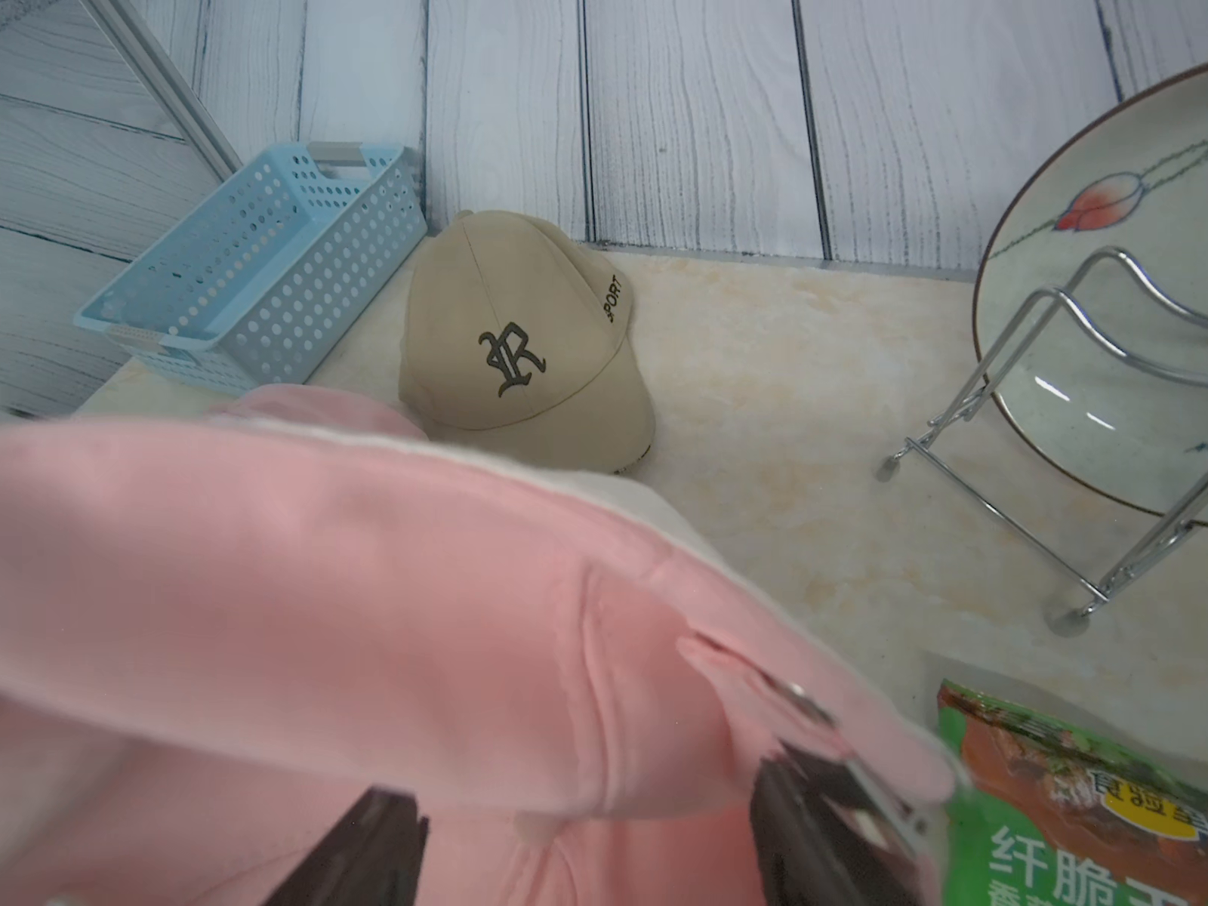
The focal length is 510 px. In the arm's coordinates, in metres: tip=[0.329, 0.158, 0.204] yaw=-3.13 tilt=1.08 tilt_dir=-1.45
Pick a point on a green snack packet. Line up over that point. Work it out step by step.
Green snack packet: pixel (1077, 825)
Going straight down, the gripper lands at: (668, 824)
Error right in the image ≈ 0.155 m
Error up in the image ≈ -0.002 m
Image right, in the arm's axes = (cos(yaw), sin(yaw)) = (cos(-3.13), sin(-3.13)) = (-1.000, -0.012)
Image up, in the arm's axes = (-sin(yaw), cos(yaw)) = (0.012, -1.000)
Move = error right × image right + error up × image up = 0.155 × (-1.000, -0.012) + (-0.002) × (0.012, -1.000) = (-0.155, 0.000) m
Goal = tip + move = (0.329, 0.158) + (-0.155, 0.000) = (0.174, 0.158) m
Length of the move = √((-0.155)² + 0.000²) = 0.155 m
Lined up already (within 0.02 m)? 0.155 ≥ 0.02, so no
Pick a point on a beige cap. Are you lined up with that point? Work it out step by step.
Beige cap: pixel (519, 366)
Going straight down, the gripper lands at: (668, 824)
Error right in the image ≈ -0.080 m
Error up in the image ≈ 0.245 m
Image right, in the arm's axes = (cos(yaw), sin(yaw)) = (cos(-3.13), sin(-3.13)) = (-1.000, -0.012)
Image up, in the arm's axes = (-sin(yaw), cos(yaw)) = (0.012, -1.000)
Move = error right × image right + error up × image up = -0.080 × (-1.000, -0.012) + 0.245 × (0.012, -1.000) = (0.083, -0.244) m
Goal = tip + move = (0.329, 0.158) + (0.083, -0.244) = (0.412, -0.086) m
Length of the move = √(0.083² + (-0.244)²) = 0.258 m
Lined up (within 0.02 m)? 0.258 ≥ 0.02, so no
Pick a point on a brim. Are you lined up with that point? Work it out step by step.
Brim: pixel (594, 432)
Going straight down, the gripper lands at: (668, 824)
Error right in the image ≈ -0.033 m
Error up in the image ≈ 0.208 m
Image right, in the arm's axes = (cos(yaw), sin(yaw)) = (cos(-3.13), sin(-3.13)) = (-1.000, -0.012)
Image up, in the arm's axes = (-sin(yaw), cos(yaw)) = (0.012, -1.000)
Move = error right × image right + error up × image up = -0.033 × (-1.000, -0.012) + 0.208 × (0.012, -1.000) = (0.035, -0.208) m
Goal = tip + move = (0.329, 0.158) + (0.035, -0.208) = (0.364, -0.050) m
Length of the move = √(0.035² + (-0.208)²) = 0.211 m
Lined up (within 0.02 m)? 0.211 ≥ 0.02, so no
